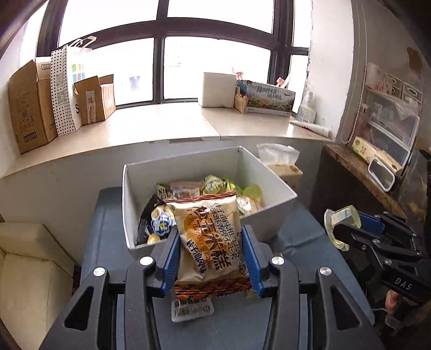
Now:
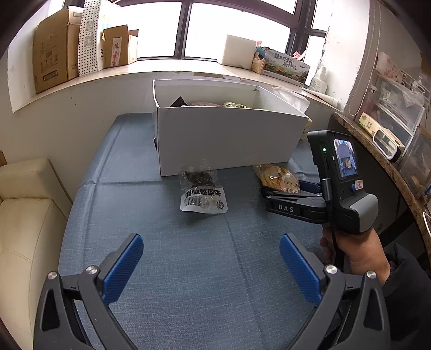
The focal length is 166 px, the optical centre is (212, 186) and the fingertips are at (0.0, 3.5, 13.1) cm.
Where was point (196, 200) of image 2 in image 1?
[184, 310]
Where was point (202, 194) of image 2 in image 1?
[190, 304]
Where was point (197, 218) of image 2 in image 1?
[188, 322]
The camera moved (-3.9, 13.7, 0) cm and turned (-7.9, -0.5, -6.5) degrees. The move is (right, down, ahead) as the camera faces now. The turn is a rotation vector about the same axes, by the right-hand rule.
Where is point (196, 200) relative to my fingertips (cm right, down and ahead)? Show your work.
Match in image 1: (184, 310)
Lens distortion: too large to triangulate
Estimated depth: about 22.5 cm
Right of the camera = (x - centre x) * depth / focal length = (196 - 212) * 22.5 / 166 = -2.2 cm
Down from the camera = (y - centre y) * depth / focal length = (200 - 186) * 22.5 / 166 = 1.9 cm
Offset = (right, down, depth) - fingertips = (-2.2, 1.9, 22.5) - (0.0, 3.5, 13.1) = (-2.2, -1.6, 9.4) cm
Between the fingers? no
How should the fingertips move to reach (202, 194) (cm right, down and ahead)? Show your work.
Match in image 1: (190, 304)
Lens distortion: too large to triangulate
Estimated depth: about 23.6 cm
Right of the camera = (x - centre x) * depth / focal length = (202 - 212) * 23.6 / 166 = -1.4 cm
Down from the camera = (y - centre y) * depth / focal length = (194 - 186) * 23.6 / 166 = 1.1 cm
Offset = (right, down, depth) - fingertips = (-1.4, 1.1, 23.6) - (0.0, 3.5, 13.1) = (-1.4, -2.4, 10.5) cm
Between the fingers? no
